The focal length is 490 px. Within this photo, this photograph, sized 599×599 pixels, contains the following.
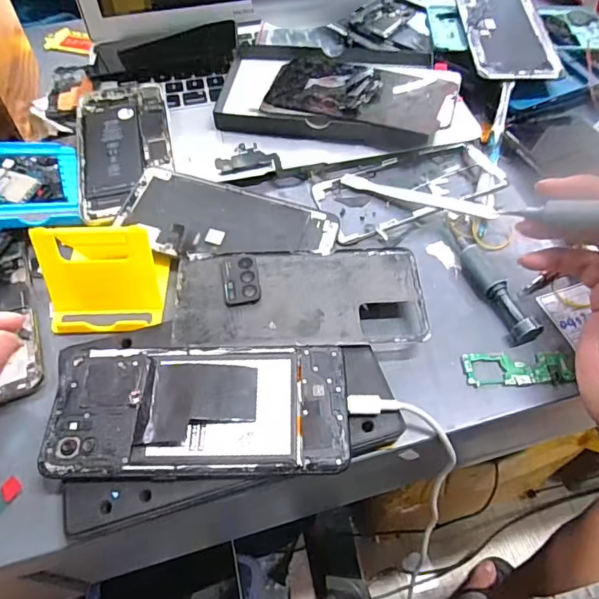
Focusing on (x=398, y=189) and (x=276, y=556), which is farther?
(x=276, y=556)

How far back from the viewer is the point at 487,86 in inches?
16.76

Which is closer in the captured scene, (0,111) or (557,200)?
(557,200)

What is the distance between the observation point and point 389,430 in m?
0.267

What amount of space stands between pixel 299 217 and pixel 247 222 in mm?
40

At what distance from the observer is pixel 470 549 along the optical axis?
94.0cm

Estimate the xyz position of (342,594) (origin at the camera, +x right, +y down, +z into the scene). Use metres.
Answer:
(0.056, 0.380, 0.632)

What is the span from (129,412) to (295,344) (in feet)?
0.325

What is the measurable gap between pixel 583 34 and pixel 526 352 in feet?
1.164

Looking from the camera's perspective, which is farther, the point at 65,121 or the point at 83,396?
the point at 65,121

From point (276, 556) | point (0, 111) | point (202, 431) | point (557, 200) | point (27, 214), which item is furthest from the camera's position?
point (276, 556)

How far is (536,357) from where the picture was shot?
0.990 feet

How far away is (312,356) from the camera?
28.2 centimetres

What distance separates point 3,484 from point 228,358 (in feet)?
0.449

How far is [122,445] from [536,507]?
0.916m

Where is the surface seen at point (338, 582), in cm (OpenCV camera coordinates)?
(5.0, 36.7, 63.6)

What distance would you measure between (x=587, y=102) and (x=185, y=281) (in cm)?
38.8

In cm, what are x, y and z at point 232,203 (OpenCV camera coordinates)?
(-5.0, -7.1, 36.4)

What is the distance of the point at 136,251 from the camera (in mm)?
305

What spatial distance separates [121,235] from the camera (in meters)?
0.300

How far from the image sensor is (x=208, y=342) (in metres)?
0.295

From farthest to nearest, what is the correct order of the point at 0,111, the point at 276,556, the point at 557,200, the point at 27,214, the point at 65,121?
the point at 276,556 → the point at 65,121 → the point at 0,111 → the point at 27,214 → the point at 557,200

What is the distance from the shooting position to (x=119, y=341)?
0.980ft
